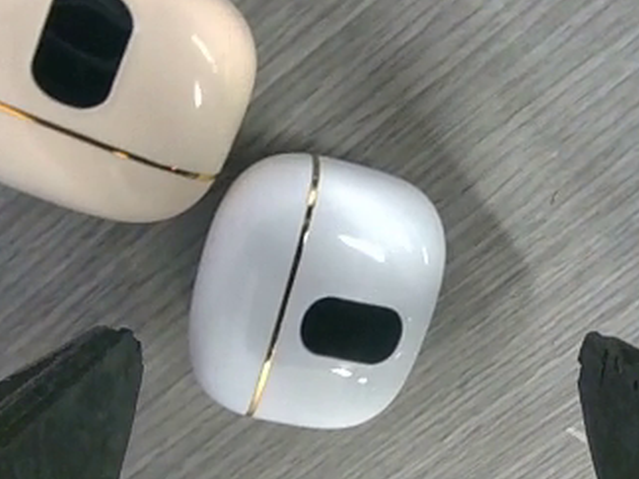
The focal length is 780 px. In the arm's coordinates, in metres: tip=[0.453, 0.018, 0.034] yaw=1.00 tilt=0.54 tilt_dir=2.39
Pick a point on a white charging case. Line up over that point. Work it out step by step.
White charging case: at (77, 68)
Where the gripper would land: (357, 345)
Offset right in the image: about -0.044 m
Offset up in the image: about 0.054 m
Image right, in the arm's axes = (cos(yaw), sin(yaw)) = (cos(1.00), sin(1.00)) = (0.540, 0.841)
Image up, in the arm's axes = (-sin(yaw), cos(yaw)) = (-0.841, 0.540)
Move = offset right * image right + offset up * image up = -0.044 * (0.540, 0.841) + 0.054 * (-0.841, 0.540) = (-0.069, -0.008) m
Goal = tip + move = (0.453, 0.018) + (-0.069, -0.008) = (0.384, 0.010) m
Distance to move = sqrt((-0.069)^2 + (-0.008)^2) = 0.069 m
Lined up already (within 0.02 m)? 0.069 >= 0.02, so no
